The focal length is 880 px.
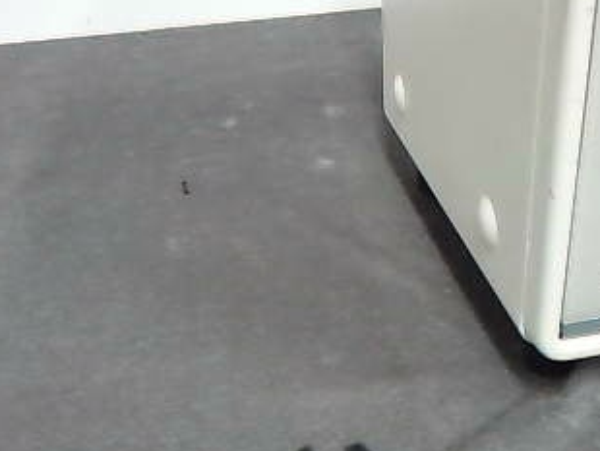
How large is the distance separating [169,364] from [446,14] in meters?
0.166

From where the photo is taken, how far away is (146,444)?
0.971 feet

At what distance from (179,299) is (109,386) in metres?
0.057

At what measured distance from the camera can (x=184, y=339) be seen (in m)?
0.345

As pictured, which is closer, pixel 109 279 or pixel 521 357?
pixel 521 357

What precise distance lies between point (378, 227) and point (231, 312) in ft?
0.294

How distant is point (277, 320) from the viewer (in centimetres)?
35.2

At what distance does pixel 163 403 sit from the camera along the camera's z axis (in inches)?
12.33

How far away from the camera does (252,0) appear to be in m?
0.696

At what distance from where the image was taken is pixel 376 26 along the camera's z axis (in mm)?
669

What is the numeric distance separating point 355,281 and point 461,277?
0.148 feet

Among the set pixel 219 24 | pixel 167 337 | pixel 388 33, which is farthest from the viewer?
pixel 219 24

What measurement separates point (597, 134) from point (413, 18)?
14.5 cm

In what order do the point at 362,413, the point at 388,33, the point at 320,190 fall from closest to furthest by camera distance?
the point at 362,413
the point at 388,33
the point at 320,190

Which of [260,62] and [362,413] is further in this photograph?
[260,62]

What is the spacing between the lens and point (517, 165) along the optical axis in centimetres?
26.9

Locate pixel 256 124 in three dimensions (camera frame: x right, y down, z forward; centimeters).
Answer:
(-2.6, -6.0, 52.4)

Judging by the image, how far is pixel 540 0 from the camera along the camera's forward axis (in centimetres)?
23.6

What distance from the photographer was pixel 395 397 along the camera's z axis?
1.004ft

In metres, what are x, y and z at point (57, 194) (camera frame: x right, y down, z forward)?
(-0.126, -0.016, 0.463)

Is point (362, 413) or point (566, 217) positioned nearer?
point (566, 217)

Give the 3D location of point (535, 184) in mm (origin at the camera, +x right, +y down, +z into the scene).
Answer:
(69, -12, 257)

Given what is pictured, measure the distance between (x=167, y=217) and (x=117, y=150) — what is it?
0.301 feet
